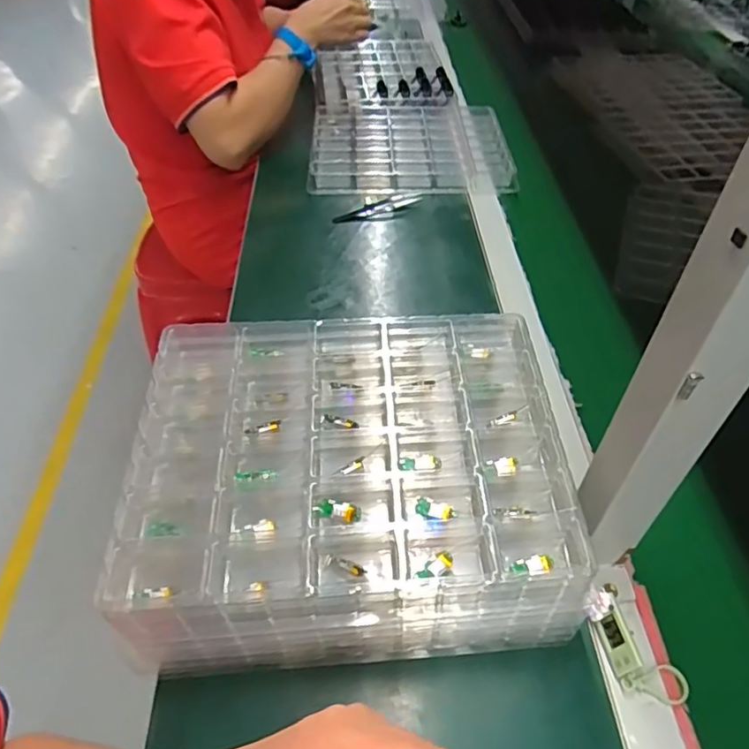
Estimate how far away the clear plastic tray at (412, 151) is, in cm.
88.7
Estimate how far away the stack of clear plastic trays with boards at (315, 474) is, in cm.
43.5
